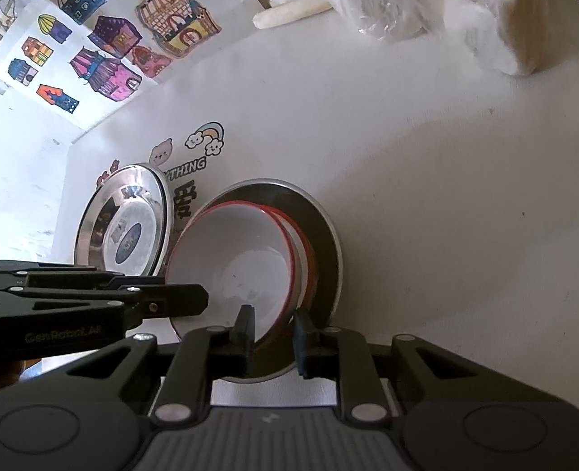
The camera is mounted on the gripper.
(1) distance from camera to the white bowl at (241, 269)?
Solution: approx. 18.9 cm
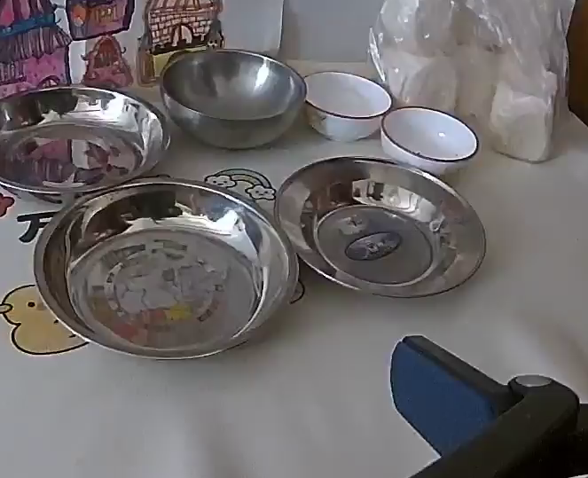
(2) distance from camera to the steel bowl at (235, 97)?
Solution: approx. 59.8 cm
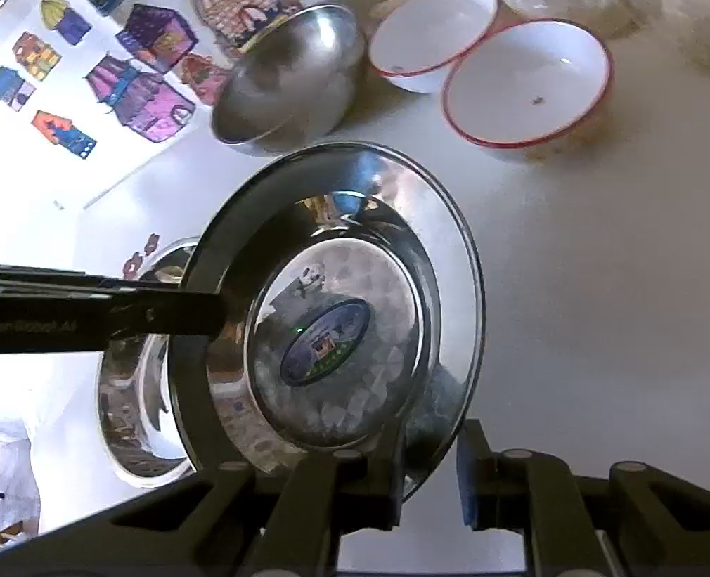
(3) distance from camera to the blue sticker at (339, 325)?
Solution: approx. 19.2 cm
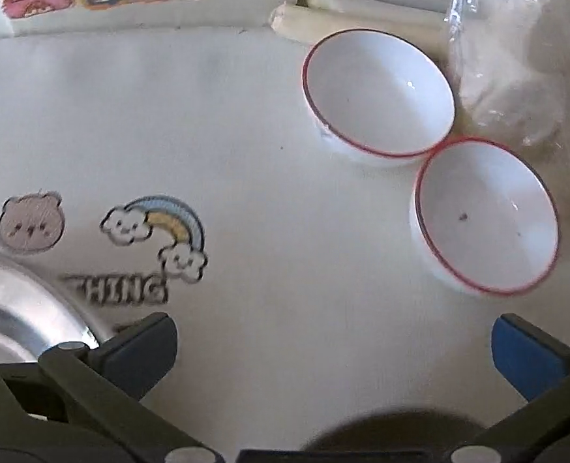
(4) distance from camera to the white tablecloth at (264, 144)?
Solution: approx. 27.8 cm
